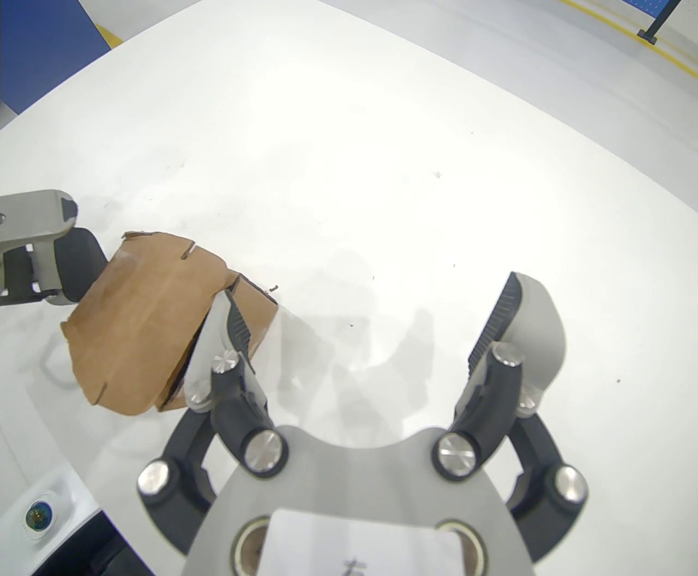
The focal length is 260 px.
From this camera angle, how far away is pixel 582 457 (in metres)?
0.193

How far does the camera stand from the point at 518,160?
0.978 feet

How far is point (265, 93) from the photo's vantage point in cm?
32.5

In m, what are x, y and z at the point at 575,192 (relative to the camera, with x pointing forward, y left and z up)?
(0.285, -0.241, 0.091)

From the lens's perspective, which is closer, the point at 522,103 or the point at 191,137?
the point at 191,137

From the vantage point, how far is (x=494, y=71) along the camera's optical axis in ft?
4.588

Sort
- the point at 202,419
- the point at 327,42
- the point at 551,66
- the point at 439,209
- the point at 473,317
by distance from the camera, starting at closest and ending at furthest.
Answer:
1. the point at 202,419
2. the point at 473,317
3. the point at 439,209
4. the point at 327,42
5. the point at 551,66

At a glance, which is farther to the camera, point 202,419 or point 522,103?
point 522,103

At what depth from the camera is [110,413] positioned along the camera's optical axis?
0.190 meters

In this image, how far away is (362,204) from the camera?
10.61 inches

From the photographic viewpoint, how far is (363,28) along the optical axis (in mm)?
380

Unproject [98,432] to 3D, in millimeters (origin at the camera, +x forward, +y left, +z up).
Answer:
(185, 207, -125)

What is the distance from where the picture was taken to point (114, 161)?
0.278 metres

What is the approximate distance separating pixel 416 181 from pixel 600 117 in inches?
68.32

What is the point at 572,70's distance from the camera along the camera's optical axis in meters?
1.433

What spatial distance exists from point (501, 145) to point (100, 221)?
45.1 cm

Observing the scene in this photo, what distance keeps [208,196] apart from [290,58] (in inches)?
9.64

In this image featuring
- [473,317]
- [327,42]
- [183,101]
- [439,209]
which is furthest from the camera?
[327,42]

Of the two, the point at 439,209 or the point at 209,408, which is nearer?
the point at 209,408

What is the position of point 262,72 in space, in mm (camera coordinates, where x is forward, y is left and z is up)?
(339, 131, 273)

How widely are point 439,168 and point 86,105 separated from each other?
1.568ft

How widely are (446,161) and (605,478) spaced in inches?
12.58

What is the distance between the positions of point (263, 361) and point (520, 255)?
0.256 meters
